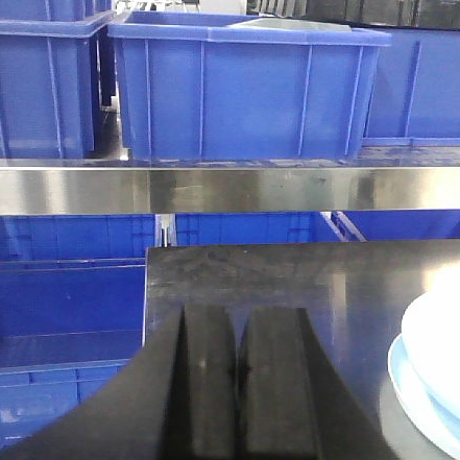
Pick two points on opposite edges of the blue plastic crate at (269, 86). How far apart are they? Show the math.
Physical span ≈ 32.1 cm
Edge pixels: (119, 84), (370, 89)
Span in the image = √((370 - 119)² + (89 - 84)²) = 251 px
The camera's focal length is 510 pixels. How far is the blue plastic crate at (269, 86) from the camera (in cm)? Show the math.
Distance from the camera = focal length · physical span / span in the image = 510 · 32.1 / 251 = 65.2 cm
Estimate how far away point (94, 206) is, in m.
0.611
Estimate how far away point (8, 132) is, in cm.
61.3
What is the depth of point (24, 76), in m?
0.589
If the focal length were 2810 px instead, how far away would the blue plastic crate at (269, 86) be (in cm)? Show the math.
Distance from the camera = focal length · physical span / span in the image = 2810 · 32.1 / 251 = 359.4 cm
